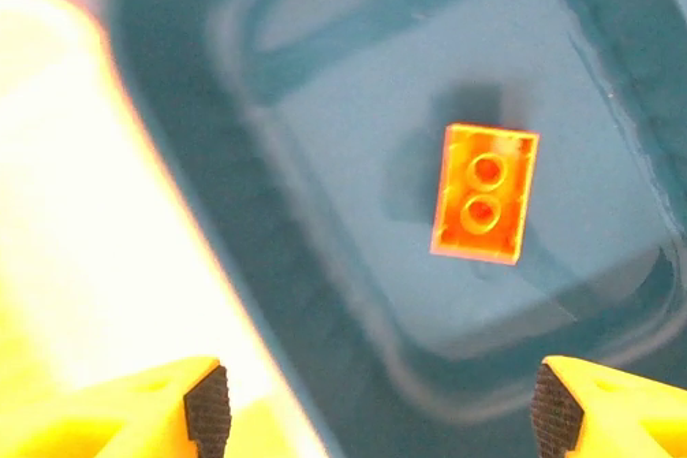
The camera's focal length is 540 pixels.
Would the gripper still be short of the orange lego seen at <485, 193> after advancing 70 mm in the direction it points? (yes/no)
Yes
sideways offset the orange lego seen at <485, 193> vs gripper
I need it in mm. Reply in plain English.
To line the gripper up with the orange lego seen at <485, 193>, it needs to move 40 mm right.
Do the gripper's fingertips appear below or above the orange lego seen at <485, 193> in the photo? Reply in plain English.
The gripper's fingertips appear below the orange lego seen at <485, 193> in the photo.
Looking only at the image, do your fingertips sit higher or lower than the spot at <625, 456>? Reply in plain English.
The fingertips are higher in the image.
